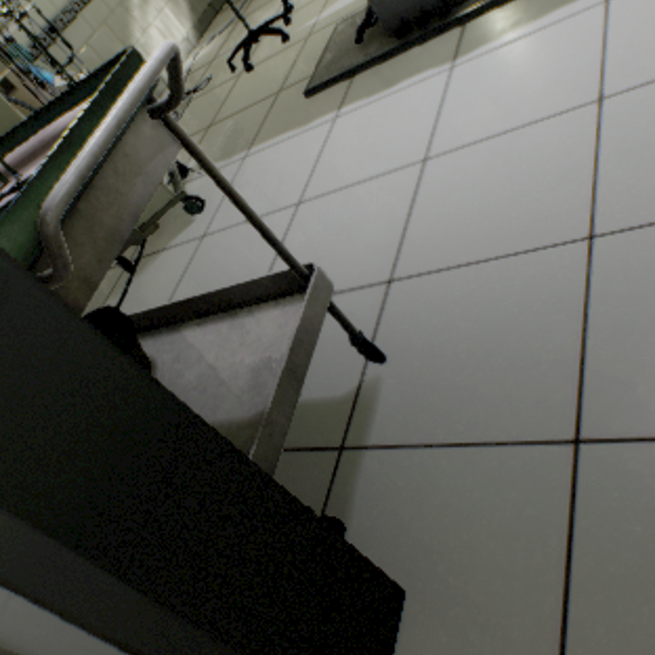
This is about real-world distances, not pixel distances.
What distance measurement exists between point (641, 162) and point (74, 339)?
52.8 inches

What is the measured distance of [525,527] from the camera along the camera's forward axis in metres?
1.19

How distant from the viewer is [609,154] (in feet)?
5.42

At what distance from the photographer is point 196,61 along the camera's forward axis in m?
4.63

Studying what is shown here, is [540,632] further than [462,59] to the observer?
No

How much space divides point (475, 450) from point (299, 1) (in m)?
3.56

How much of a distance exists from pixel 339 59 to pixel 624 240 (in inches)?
73.6

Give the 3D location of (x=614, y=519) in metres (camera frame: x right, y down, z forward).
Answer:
(0.44, 0.30, 1.13)

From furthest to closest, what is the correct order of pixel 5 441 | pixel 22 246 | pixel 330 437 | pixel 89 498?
pixel 330 437 > pixel 22 246 > pixel 89 498 > pixel 5 441

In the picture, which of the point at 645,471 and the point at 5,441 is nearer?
the point at 5,441

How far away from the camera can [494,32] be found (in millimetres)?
2359

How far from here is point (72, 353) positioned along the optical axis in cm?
75

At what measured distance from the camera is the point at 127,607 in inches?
29.9

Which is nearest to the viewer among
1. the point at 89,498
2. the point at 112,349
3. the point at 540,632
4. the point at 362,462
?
the point at 89,498

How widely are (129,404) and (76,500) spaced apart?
0.13 m

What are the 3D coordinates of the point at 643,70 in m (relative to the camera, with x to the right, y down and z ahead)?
(0.78, -0.66, 1.78)

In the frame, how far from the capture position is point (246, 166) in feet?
9.42

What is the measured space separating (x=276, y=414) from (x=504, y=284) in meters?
0.64

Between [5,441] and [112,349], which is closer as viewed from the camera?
[5,441]

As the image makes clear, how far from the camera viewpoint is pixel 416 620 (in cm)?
119

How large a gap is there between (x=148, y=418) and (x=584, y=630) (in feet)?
2.33

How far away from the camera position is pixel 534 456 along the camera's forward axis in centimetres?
127

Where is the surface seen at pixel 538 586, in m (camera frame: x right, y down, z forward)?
(0.32, 0.40, 1.12)
